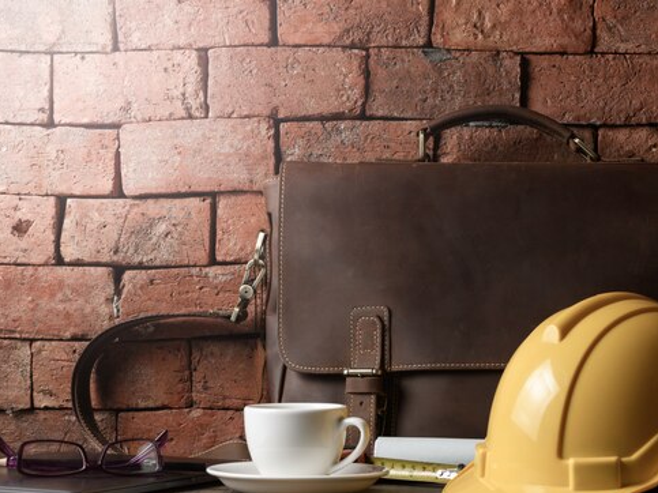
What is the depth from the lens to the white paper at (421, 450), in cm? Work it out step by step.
Opposite edges: (373, 449), (475, 452)
True size parallel to the image plane ≈ 14.1 cm
Size in the image = √((475 − 373)² + (452 − 449)²) = 102 px
Focal length ≈ 1140 px
Distance = focal length × true size ÷ size in the image = 1140 × 14.1 ÷ 102 = 157.6 cm
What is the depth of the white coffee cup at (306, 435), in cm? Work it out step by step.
Opposite edges: (245, 438), (370, 438)
True size parallel to the image plane ≈ 14.8 cm
Size in the image = 370 − 245 = 125 px
Distance = focal length × true size ÷ size in the image = 1140 × 14.8 ÷ 125 = 135.0 cm
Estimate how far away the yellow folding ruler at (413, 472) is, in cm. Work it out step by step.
Opposite edges: (372, 462), (462, 469)
True size parallel to the image plane ≈ 11.7 cm
Size in the image = √((462 − 372)² + (469 − 462)²) = 90 px
Distance = focal length × true size ÷ size in the image = 1140 × 11.7 ÷ 90 = 148.2 cm
